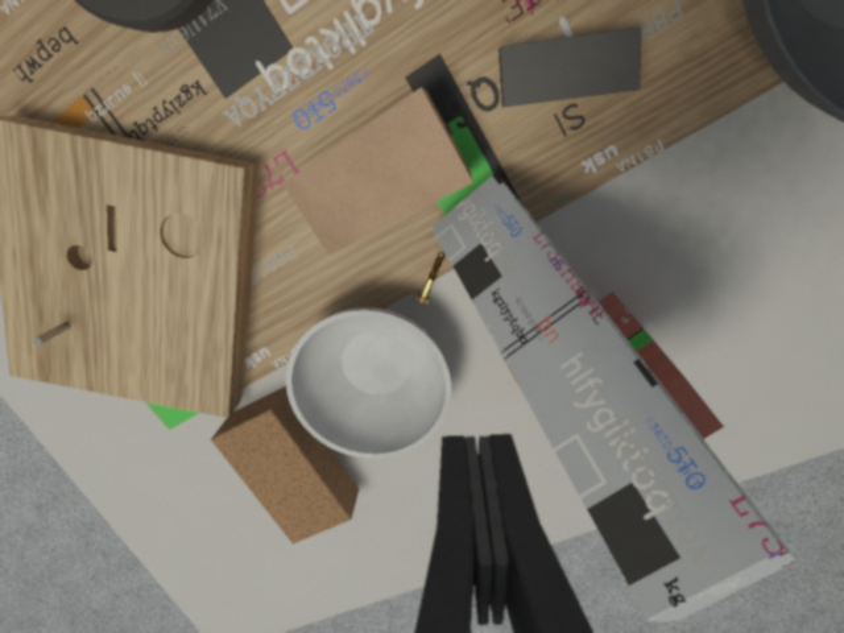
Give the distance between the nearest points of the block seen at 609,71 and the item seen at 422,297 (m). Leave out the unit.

0.09

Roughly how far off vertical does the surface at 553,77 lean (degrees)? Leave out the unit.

90

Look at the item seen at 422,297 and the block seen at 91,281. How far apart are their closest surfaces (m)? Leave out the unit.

0.10

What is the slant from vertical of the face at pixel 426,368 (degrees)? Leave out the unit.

47

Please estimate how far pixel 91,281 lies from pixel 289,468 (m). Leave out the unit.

0.16

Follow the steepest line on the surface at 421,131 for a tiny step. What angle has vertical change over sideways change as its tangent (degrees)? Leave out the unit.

25

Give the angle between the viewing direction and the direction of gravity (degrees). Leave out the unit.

21

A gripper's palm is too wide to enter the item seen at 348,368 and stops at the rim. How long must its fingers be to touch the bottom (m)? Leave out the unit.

0.03

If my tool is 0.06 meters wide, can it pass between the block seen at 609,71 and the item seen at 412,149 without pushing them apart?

no

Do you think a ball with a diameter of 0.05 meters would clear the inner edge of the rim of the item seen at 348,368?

yes

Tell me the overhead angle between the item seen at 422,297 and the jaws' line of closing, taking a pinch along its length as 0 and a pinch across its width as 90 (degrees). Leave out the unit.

66

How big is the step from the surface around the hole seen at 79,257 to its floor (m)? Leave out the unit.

0.01

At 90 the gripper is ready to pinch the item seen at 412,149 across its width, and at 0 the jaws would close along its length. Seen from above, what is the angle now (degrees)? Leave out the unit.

28

